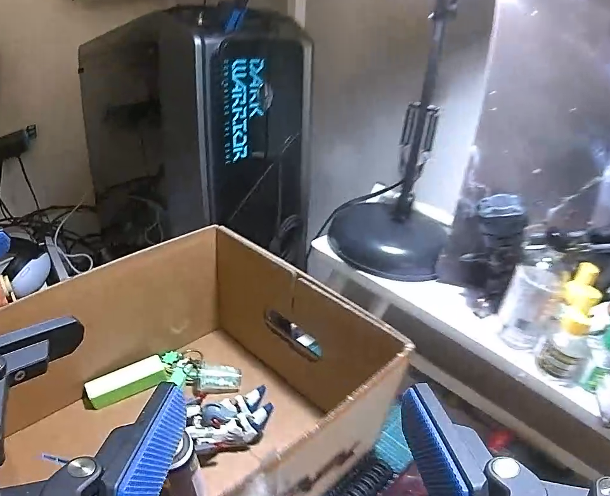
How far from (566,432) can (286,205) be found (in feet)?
1.55

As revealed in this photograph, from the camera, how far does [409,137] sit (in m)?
0.40

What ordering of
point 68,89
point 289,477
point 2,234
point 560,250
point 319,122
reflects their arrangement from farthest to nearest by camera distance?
point 68,89 > point 319,122 > point 560,250 > point 289,477 > point 2,234

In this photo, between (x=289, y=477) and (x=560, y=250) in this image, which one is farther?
(x=560, y=250)

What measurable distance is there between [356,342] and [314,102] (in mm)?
416

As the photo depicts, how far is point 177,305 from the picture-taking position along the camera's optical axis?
447mm

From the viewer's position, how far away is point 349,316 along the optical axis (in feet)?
1.11

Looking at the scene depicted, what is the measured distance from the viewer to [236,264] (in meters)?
0.44

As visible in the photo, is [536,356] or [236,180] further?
[236,180]

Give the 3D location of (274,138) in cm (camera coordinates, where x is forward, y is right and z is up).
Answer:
(49.2, -3.9, 14.2)

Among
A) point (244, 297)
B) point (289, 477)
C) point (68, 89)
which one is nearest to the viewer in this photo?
point (289, 477)

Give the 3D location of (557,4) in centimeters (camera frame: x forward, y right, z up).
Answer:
(26.7, 24.5, 24.6)

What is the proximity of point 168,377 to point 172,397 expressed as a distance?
0.35m

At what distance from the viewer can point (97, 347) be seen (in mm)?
378

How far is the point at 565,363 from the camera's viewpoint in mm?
270

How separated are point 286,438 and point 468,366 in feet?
0.77

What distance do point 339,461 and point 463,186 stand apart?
0.899 feet

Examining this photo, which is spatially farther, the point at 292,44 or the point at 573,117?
the point at 292,44

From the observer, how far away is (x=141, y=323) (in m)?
0.42

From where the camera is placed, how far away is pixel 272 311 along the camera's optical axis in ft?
1.38

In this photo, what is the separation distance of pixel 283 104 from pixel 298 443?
0.41 metres

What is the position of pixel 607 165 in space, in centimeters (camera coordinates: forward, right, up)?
(31.9, 32.1, 9.7)

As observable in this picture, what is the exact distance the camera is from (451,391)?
43.4 centimetres
